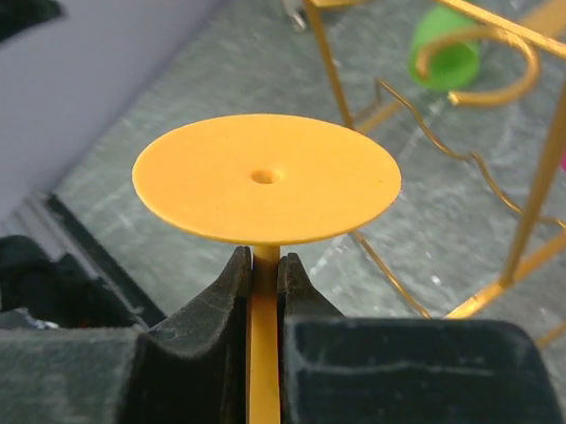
**Question:** Straight-line distance, the spot at (183,144) to the spot at (519,298) in inches?
**Answer:** Straight line: 15 inches.

**Question:** Looking at this photo, what's the depth of the spot at (17,96) in inches?
**Answer:** The depth is 26 inches.

**Question:** Of the spot at (519,298) and the spot at (186,59), which has the smaller depth?
**Answer:** the spot at (519,298)

**Question:** How far is the spot at (186,59) located from the spot at (344,192) in inches?
**Answer:** My estimate is 29 inches.

**Question:** From the spot at (518,205), how far is the spot at (17,96) in inches?
**Answer:** roughly 29 inches

